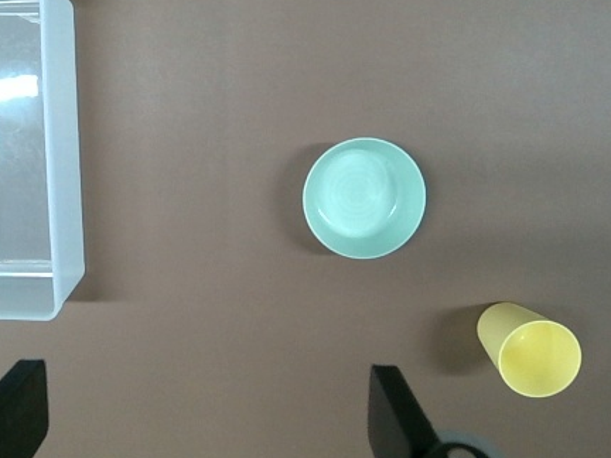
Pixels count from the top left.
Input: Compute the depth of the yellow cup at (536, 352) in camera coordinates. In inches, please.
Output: It's about 22.0 in away.
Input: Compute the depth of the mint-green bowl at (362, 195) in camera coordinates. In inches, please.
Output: It's about 22.8 in away.
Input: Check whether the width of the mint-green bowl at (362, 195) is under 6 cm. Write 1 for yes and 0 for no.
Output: 0
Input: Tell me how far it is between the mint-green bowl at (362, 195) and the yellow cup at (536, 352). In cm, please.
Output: I'd say 23.9 cm.
